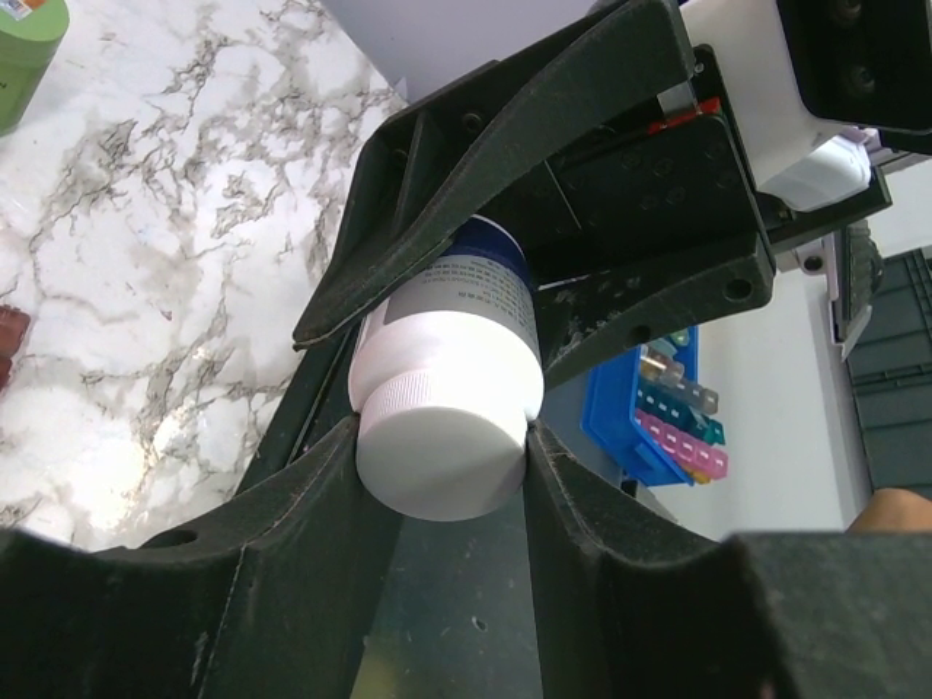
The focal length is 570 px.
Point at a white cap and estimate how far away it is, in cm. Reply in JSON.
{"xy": [441, 433], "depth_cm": 12.1}
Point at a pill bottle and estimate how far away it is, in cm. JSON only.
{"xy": [444, 372], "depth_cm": 12.4}
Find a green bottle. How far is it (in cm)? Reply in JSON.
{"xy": [34, 25], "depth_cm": 29.3}
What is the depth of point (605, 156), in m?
0.168
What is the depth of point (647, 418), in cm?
81.2
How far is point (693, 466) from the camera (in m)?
0.830
